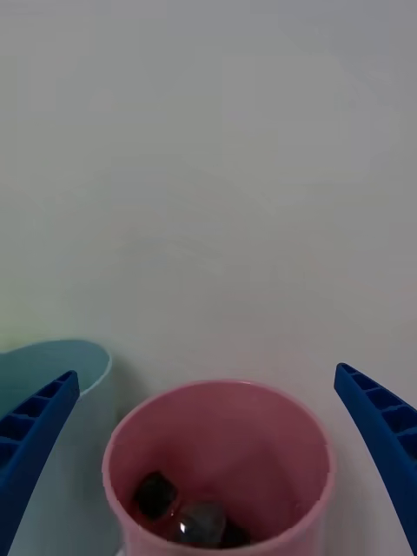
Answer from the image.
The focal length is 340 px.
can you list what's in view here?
there's a pink container with some dark objects inside, a pale blue container, two dark blue gripper fingers and a plain pale surface behind them.
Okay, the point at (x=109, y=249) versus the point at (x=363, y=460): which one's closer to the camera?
The point at (x=363, y=460)
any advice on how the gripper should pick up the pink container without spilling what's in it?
grip it gently by the sides or rim and keep it upright so the things inside don't tip out.
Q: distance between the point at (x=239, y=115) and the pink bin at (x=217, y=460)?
32.0 cm
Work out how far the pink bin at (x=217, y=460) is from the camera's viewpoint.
33.3 cm
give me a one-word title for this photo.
containers
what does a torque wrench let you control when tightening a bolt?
how much torque is applied
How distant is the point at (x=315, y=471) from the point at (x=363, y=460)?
9.5 cm
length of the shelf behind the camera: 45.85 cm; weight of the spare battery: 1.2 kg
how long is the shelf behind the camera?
the shelf behind the camera is 45.85 cm long.
